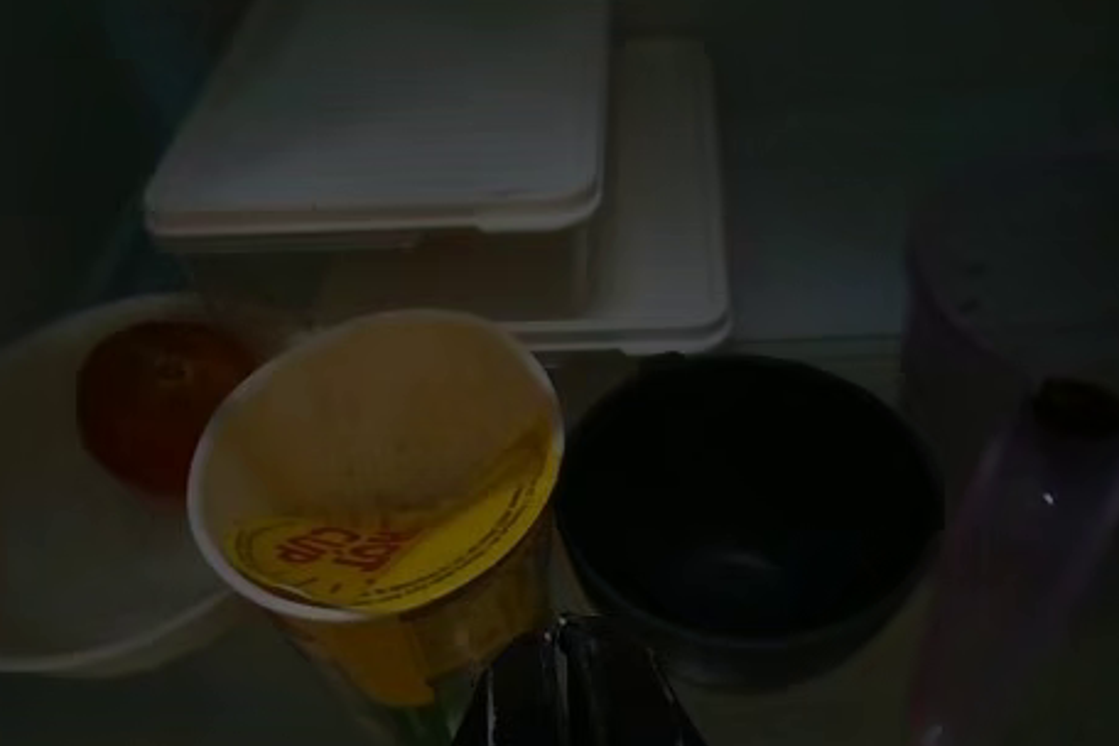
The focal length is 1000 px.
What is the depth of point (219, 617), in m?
0.288
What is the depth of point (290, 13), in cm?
40.0
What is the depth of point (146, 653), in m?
0.281
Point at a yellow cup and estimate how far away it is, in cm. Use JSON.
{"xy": [371, 479], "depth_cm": 28.3}
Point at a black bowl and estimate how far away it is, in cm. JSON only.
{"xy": [749, 509], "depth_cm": 30.2}
